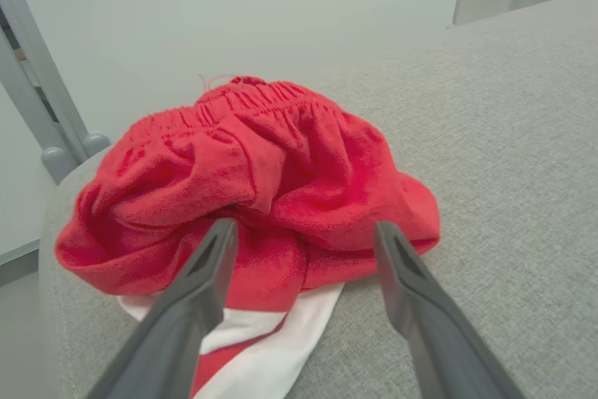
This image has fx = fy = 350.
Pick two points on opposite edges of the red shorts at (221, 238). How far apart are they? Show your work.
Real size ≈ 12.2 cm
Edges: (120, 140), (321, 334)
Size in the image = √((321 − 120)² + (334 − 140)²) = 279 px
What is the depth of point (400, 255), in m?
0.097
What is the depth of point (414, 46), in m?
0.425
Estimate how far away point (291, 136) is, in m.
0.149
